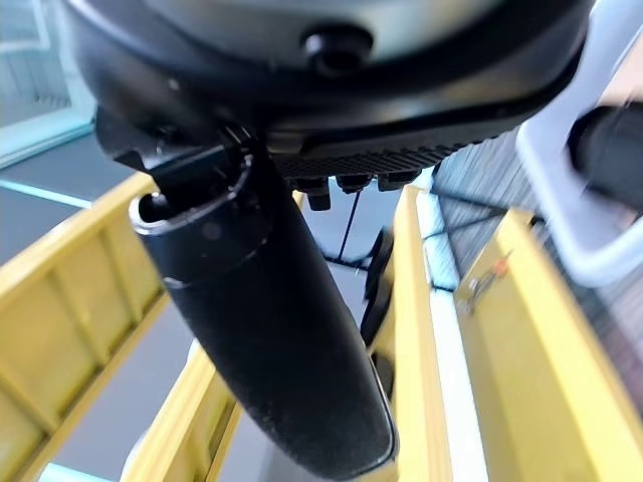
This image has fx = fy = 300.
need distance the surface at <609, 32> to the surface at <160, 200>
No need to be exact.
734 mm.
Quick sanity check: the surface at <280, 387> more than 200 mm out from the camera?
No.
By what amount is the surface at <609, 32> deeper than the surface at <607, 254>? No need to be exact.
90 mm.
